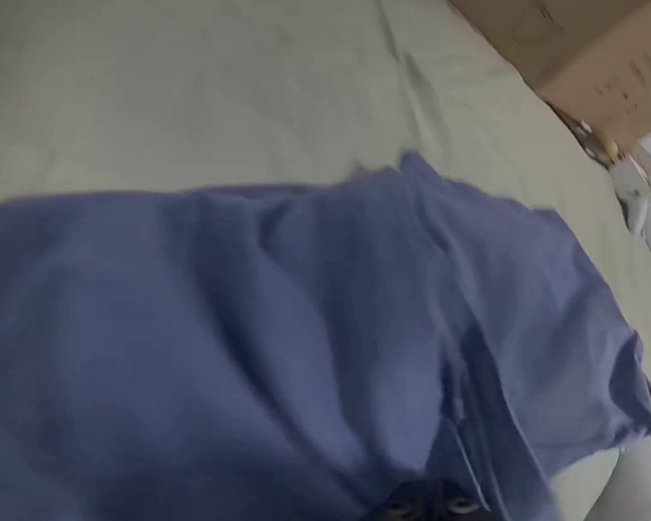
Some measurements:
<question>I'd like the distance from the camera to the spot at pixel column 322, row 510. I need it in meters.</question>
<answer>0.104 meters</answer>
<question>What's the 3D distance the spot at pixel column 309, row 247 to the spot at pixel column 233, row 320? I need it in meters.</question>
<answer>0.045 meters</answer>
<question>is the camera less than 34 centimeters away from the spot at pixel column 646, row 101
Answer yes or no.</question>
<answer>no</answer>
